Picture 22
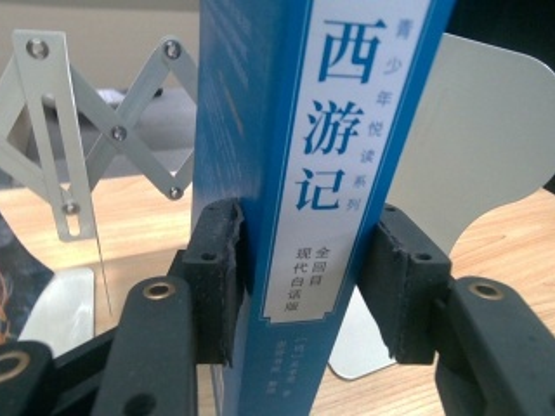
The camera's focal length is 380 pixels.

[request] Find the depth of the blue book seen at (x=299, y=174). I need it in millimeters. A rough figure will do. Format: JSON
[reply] {"estimate_mm": 73}
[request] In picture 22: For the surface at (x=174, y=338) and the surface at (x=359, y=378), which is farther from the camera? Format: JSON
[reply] {"estimate": "surface at (x=359, y=378)"}
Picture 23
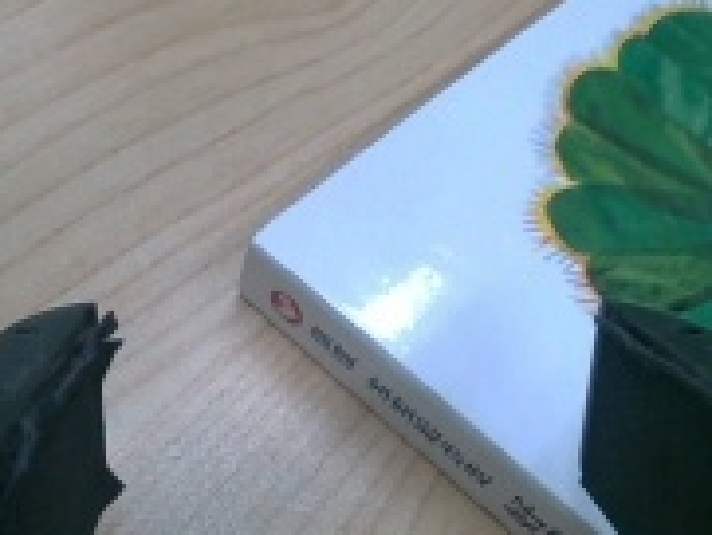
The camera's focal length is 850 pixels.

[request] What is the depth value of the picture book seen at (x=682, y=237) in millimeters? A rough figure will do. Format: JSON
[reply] {"estimate_mm": 151}
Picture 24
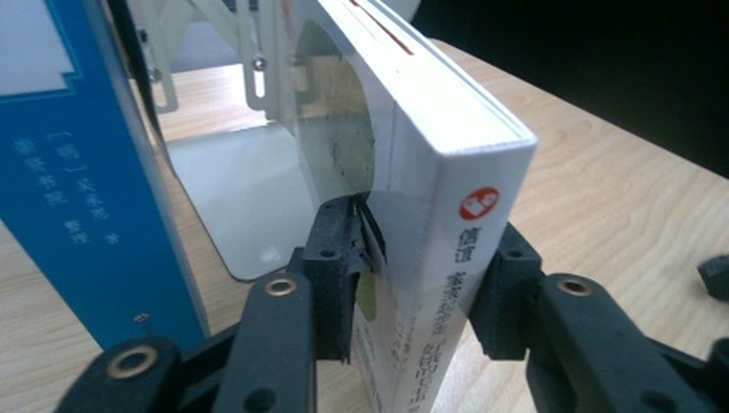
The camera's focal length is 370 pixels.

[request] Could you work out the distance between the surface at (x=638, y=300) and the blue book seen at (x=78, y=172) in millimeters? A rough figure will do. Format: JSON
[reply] {"estimate_mm": 254}
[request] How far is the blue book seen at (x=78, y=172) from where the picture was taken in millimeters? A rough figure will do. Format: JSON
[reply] {"estimate_mm": 78}
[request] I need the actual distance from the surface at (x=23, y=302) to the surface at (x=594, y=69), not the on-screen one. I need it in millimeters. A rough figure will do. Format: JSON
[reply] {"estimate_mm": 801}
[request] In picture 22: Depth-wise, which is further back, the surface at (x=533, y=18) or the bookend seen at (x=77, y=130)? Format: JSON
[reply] {"estimate": "surface at (x=533, y=18)"}
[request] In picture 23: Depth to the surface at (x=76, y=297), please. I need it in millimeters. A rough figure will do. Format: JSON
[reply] {"estimate_mm": 134}
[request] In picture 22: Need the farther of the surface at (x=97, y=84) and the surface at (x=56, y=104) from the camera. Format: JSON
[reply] {"estimate": "surface at (x=97, y=84)"}
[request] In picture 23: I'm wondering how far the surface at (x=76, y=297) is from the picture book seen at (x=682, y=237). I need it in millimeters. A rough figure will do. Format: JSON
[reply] {"estimate_mm": 101}
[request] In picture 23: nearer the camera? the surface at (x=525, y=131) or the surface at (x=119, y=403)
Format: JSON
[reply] {"estimate": "surface at (x=119, y=403)"}
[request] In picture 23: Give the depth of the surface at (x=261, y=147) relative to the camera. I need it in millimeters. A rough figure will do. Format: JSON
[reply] {"estimate_mm": 162}
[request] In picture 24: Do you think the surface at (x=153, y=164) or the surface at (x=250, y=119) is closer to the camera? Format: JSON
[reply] {"estimate": "surface at (x=153, y=164)"}
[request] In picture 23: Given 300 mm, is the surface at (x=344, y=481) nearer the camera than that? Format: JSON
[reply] {"estimate": true}
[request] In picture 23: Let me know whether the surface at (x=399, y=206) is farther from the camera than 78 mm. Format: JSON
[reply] {"estimate": true}
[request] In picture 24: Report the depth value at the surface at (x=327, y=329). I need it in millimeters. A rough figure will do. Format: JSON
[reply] {"estimate_mm": 76}
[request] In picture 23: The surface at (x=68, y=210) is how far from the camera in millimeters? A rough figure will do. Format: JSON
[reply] {"estimate_mm": 143}
